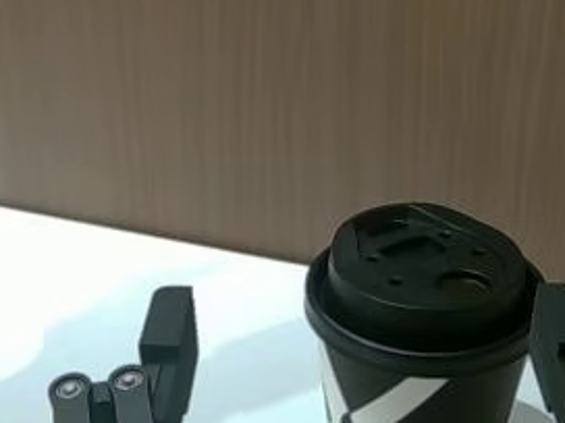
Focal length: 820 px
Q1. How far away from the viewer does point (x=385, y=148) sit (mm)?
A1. 455 mm

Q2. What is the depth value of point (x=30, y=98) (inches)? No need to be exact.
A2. 21 in

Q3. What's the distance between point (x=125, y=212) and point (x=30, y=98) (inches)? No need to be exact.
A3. 4 in

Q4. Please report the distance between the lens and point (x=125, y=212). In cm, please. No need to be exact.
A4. 54 cm

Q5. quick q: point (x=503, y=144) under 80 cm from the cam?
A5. Yes

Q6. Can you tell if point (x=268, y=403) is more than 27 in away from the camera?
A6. No

